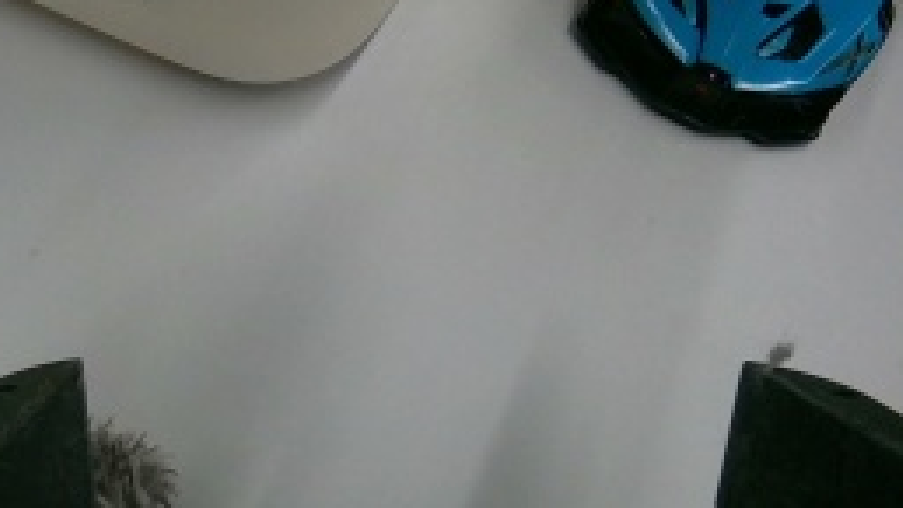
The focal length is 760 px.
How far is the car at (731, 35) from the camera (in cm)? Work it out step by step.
True span ≈ 7.2 cm
Endpoints: (575, 35), (887, 35)
Span in the image = 887 - 575 = 312 px
Distance = focal length × true span / span in the image = 760 × 7.2 / 312 = 17.5 cm
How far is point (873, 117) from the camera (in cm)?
20.1
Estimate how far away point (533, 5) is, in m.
0.200
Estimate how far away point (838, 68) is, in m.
0.177
